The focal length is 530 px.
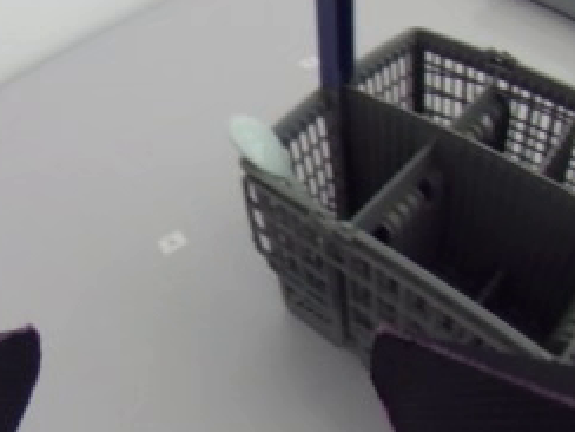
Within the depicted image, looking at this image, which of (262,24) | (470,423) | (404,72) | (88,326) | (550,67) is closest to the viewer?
(470,423)

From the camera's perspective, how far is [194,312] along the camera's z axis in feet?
1.076

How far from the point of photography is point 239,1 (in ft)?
2.018

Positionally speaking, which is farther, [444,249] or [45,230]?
[45,230]

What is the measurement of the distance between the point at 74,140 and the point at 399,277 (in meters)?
0.377

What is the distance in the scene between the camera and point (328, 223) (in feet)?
0.688

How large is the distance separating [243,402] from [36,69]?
0.502m

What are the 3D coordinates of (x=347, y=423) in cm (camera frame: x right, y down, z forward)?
(3.4, 11.0, 26.9)

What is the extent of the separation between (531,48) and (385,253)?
39.0cm

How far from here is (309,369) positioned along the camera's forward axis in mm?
293

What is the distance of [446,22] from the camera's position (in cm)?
52.1

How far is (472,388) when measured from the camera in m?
0.070

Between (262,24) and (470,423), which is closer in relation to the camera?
(470,423)

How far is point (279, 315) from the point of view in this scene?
320mm

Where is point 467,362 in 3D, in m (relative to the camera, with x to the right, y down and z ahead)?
(0.026, 0.021, 0.072)

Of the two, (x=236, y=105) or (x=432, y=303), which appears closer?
(x=432, y=303)

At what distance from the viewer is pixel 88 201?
16.18 inches

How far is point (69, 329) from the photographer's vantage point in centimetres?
33.0

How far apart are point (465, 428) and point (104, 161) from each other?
0.423m

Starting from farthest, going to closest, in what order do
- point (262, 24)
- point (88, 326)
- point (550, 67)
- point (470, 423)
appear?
point (262, 24)
point (550, 67)
point (88, 326)
point (470, 423)

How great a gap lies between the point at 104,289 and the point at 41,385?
8.1 centimetres

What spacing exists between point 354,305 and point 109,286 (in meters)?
0.188

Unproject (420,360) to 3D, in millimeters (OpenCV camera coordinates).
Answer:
(23, 24, 85)
